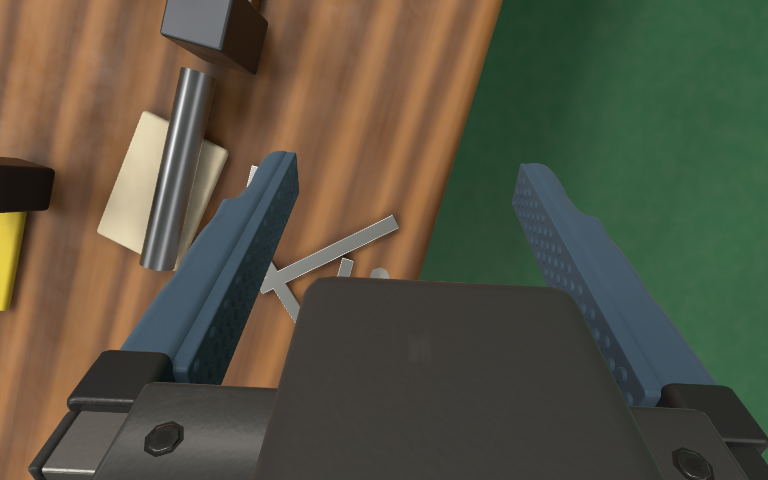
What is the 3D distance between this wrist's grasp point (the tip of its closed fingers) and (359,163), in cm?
25.6

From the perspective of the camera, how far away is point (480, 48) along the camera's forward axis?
0.40 metres

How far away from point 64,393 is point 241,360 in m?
0.20

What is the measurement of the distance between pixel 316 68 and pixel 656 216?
108.1 cm

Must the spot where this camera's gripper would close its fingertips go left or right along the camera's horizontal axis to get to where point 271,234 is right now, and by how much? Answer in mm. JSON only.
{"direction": "left", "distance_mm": 42}

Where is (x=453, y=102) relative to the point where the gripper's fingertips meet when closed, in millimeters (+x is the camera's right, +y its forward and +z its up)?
(54, 236, 101)

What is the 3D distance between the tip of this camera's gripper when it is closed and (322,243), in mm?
271

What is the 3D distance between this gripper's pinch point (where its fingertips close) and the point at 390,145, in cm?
25.4

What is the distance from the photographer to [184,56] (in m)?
0.42

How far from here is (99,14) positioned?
1.385 feet

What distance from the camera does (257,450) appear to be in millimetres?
56

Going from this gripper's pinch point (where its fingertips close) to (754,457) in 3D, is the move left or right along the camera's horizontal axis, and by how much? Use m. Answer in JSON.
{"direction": "right", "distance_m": 0.049}

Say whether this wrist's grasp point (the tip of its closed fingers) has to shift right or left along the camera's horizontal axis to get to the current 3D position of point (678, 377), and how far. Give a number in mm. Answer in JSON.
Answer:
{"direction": "right", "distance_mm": 45}

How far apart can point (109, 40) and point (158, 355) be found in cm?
46.2

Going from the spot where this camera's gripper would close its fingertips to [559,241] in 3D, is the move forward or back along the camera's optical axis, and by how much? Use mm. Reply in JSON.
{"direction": "back", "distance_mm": 45}

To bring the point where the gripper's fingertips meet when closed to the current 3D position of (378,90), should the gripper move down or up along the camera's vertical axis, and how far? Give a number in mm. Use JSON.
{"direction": "up", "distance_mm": 113}

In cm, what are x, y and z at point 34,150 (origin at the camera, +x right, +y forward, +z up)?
(-34.7, 44.3, 8.9)

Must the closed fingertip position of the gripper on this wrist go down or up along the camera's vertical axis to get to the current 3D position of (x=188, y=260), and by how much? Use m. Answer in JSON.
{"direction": "down", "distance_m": 0.028}

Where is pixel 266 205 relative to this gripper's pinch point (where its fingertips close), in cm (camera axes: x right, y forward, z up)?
(-4.2, -3.8, -1.3)

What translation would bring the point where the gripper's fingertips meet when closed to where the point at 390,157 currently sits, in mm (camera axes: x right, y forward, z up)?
(-2, 246, 53)
